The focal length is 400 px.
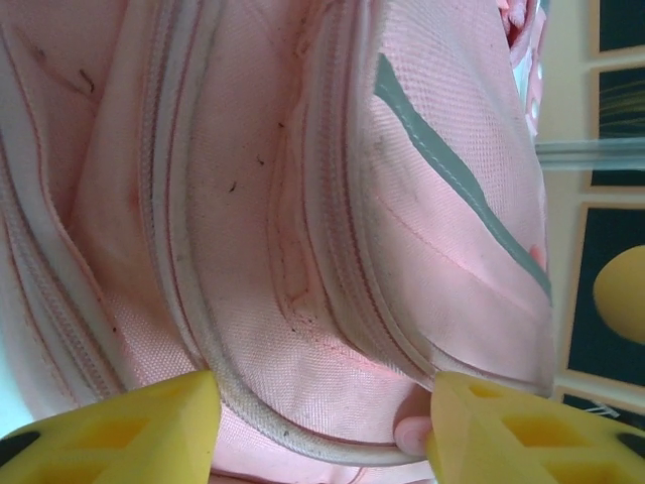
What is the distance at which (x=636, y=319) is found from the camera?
0.680 m

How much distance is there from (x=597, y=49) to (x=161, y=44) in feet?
2.146

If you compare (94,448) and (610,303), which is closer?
(94,448)

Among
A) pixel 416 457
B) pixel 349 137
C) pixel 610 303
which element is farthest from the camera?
pixel 610 303

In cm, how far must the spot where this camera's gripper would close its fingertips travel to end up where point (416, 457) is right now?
7.0

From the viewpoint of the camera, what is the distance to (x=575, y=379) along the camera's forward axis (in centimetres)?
69.9

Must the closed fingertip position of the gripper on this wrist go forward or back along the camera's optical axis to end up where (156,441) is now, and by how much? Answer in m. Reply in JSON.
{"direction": "back", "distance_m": 0.031}

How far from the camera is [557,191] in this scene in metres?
0.795

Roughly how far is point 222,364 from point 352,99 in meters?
0.071

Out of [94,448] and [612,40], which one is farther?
[612,40]

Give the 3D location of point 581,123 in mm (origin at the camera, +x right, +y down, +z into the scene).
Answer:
(465, -216, 705)

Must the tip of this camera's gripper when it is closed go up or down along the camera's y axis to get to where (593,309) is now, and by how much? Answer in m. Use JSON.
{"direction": "down", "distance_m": 0.083}

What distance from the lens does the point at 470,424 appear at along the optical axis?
71mm

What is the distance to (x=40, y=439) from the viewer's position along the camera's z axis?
2.47 inches

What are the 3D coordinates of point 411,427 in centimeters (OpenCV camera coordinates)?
(3.2, 6.3, 13.8)

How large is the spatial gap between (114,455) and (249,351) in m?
0.046

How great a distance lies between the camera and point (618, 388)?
2.187 feet

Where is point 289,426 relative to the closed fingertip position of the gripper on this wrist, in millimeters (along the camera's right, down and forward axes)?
(-10, 18, 20)

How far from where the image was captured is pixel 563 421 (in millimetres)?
68

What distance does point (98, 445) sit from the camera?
65 mm

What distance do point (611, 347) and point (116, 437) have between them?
83.3 centimetres

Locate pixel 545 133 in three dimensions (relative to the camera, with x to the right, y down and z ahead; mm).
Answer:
(430, -212, 755)

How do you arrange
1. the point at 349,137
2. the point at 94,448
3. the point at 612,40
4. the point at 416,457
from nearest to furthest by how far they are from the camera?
the point at 94,448, the point at 349,137, the point at 416,457, the point at 612,40

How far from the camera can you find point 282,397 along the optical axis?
0.110 meters

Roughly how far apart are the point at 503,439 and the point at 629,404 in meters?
0.799

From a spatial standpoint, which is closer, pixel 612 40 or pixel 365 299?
pixel 365 299

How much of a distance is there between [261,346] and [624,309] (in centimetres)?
80.8
